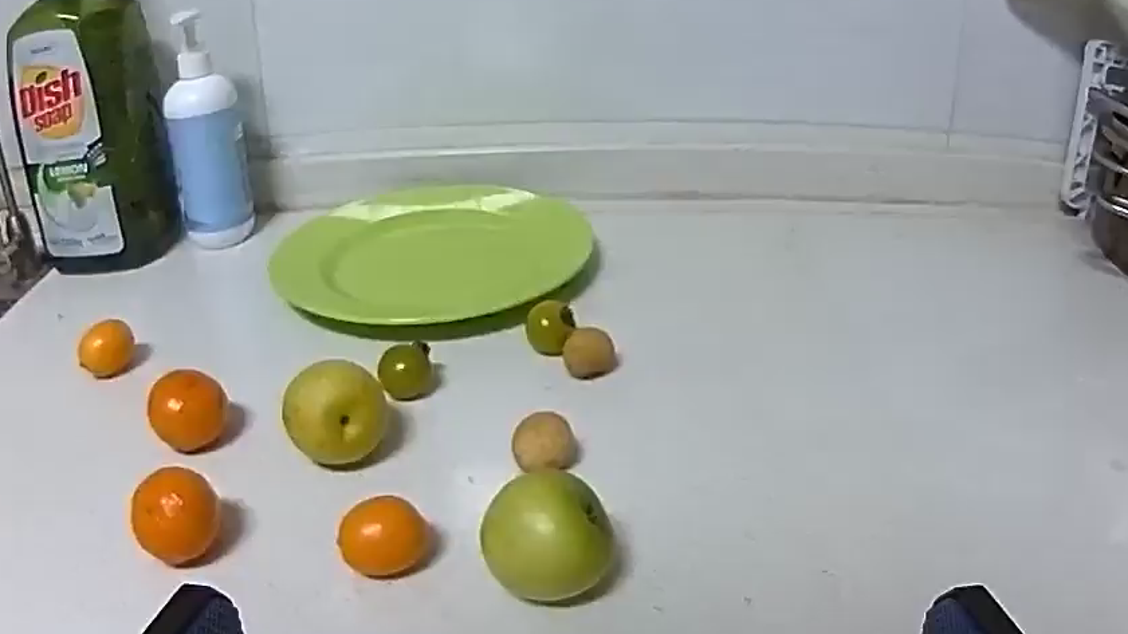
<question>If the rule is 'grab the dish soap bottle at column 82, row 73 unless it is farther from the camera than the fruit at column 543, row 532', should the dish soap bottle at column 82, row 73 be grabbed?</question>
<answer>no</answer>
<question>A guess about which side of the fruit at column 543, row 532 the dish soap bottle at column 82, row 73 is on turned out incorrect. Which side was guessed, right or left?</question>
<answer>right</answer>
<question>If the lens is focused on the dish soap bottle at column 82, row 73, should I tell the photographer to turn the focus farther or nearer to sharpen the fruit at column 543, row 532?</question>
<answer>nearer</answer>
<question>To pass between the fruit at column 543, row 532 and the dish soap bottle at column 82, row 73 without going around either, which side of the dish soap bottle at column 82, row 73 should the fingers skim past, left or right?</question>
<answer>right</answer>
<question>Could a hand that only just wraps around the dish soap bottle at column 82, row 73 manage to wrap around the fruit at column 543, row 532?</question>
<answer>yes</answer>
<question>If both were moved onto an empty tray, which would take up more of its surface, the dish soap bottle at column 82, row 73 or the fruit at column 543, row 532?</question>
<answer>the dish soap bottle</answer>
